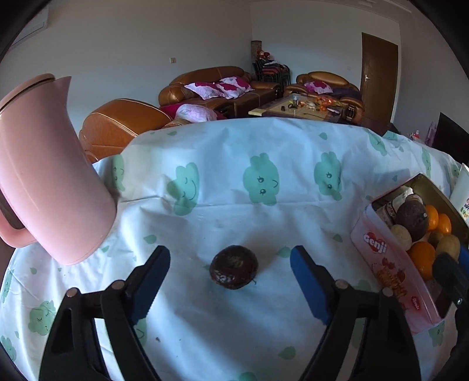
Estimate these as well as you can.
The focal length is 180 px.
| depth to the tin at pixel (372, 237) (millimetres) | 125 |
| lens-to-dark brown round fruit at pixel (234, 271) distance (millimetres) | 127 |
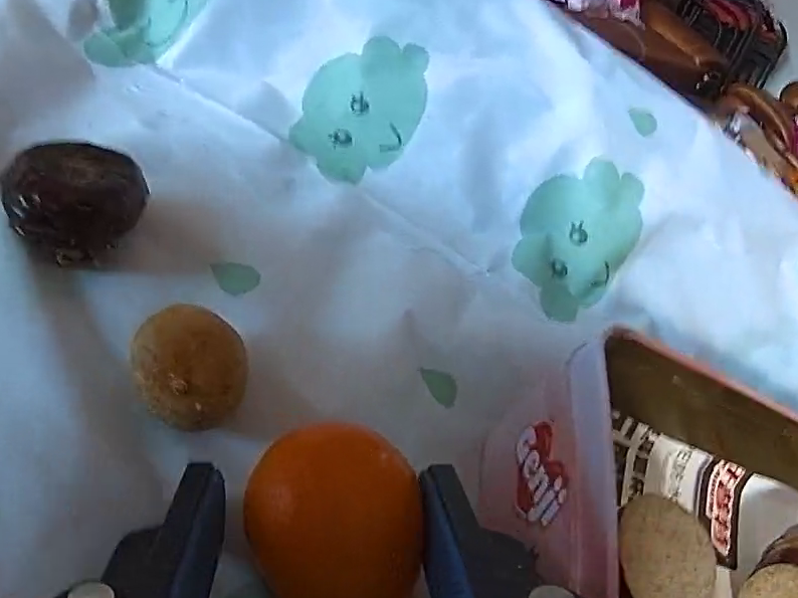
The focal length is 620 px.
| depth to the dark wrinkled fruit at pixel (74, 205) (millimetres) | 139 |
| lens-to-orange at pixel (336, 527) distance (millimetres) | 103 |
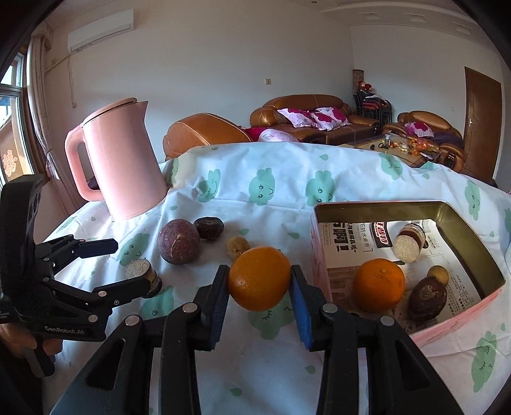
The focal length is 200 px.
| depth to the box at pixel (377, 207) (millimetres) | 194 |
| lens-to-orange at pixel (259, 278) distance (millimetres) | 103 |
